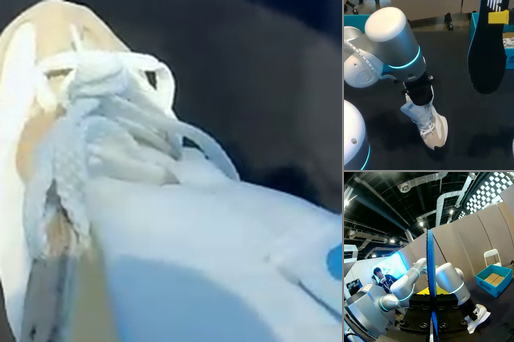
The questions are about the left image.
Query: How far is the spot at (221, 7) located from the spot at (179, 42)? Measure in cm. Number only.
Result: 6.2
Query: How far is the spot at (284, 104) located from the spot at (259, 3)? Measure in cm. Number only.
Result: 10.0
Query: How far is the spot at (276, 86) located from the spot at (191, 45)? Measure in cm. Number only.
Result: 8.1
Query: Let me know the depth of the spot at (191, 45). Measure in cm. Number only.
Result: 28.4
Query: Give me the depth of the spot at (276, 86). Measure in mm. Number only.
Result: 290
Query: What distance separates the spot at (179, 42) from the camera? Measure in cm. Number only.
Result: 28.3
